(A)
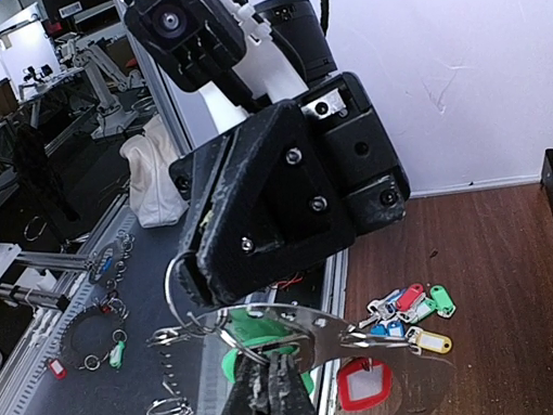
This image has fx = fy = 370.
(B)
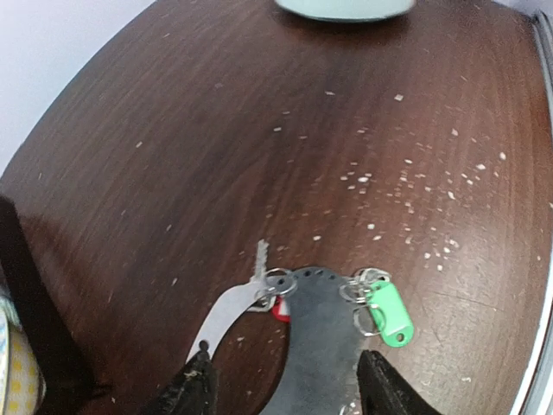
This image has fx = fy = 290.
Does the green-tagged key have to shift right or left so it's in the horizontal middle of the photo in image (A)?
left
